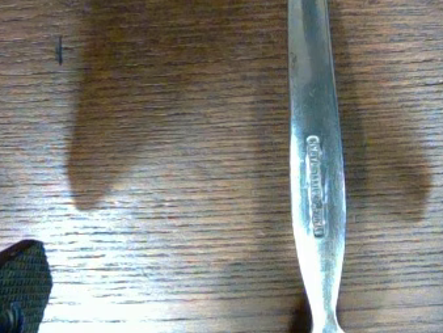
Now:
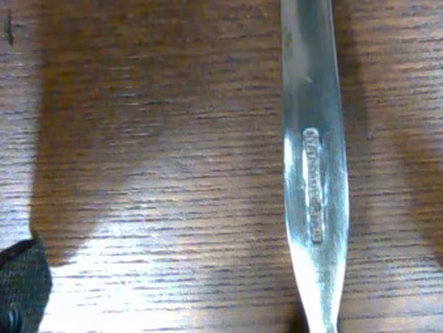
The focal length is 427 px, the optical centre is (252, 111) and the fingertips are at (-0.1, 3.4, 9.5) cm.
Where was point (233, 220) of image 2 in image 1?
[245, 217]
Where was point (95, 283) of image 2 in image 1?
[119, 275]
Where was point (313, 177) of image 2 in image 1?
[315, 178]
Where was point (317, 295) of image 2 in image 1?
[319, 283]
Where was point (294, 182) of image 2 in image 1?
[298, 182]
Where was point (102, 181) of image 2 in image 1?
[132, 182]
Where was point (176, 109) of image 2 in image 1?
[198, 119]
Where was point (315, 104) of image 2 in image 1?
[316, 115]
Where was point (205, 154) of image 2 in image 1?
[221, 158]
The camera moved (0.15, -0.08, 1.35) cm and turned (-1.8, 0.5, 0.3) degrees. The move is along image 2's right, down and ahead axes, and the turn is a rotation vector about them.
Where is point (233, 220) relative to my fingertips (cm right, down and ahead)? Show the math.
Match in image 1: (245, 217)
Lens distortion: small
Corrected for the turn = (245, 217) rotated by (1.8, -0.5, -0.3) degrees = (242, 203)
Disparity in y = 203 − 220 = -17 px
Pixels from centre = 203 − 111 = 92 px
Depth = (focal length × move down − pixels from centre × move ahead) / disparity = (427 × (-0.08) − 92 × 1.35) / (-17) = (-34.16 − 124.2) / (-17) = -158.36 / (-17) = 9.3 cm
Right of the camera = (x − centre x) × depth / focal length = (233 − 252) × 9.3 / 427 = -0.4 cm
Down from the camera = (y − centre y) × depth / focal length = (220 − 111) × 9.3 / 427 = 2.4 cm
Offset = (right, down, depth) − fingertips = (-0.4, 2.4, 9.3) − (-0.1, 3.4, 9.5) = (-0.3, -1.0, -0.2) cm
Is that point where the fingertips would close? yes
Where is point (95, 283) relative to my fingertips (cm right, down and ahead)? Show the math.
Match in image 1: (119, 275)
Lens distortion: small
Corrected for the turn = (119, 275) rotated by (1.8, -0.5, -0.3) degrees = (117, 261)
Disparity in x = 117 − 95 = 22 px
Pixels from centre = 117 − 252 = -135 px
Depth = (focal length × move right − pixels from centre × move ahead) / disparity = (427 × 0.15 − (-135) × 1.35) / 22 = (64.05 − (-182.25)) / 22 = 246.3 / 22 = 11.2 cm
Right of the camera = (x − centre x) × depth / focal length = (95 − 252) × 11.2 / 427 = -4.1 cm
Down from the camera = (y − centre y) × depth / focal length = (283 − 111) × 11.2 / 427 = 4.5 cm
Offset = (right, down, depth) − fingertips = (-4.1, 4.5, 11.2) − (-0.1, 3.4, 9.5) = (-4.0, 1.1, 1.7) cm
Is that point where the fingertips would close? no
